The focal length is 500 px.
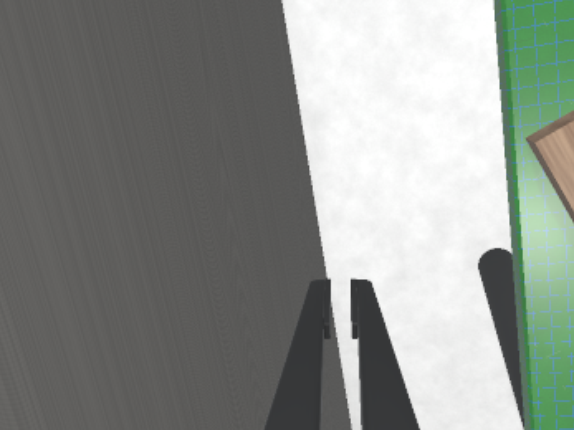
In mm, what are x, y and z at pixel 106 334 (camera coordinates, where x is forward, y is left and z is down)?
(465, 159, 108)

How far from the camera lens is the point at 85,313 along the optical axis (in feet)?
1.454

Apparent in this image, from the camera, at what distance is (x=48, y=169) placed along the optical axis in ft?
1.390

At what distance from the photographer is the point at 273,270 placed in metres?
0.901

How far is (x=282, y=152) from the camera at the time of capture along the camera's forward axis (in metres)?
1.024

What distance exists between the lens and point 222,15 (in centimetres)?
80.4

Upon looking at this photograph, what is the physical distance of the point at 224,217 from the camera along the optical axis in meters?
0.727

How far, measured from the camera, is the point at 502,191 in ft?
3.646

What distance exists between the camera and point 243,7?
35.52 inches

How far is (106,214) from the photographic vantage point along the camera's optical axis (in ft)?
1.590
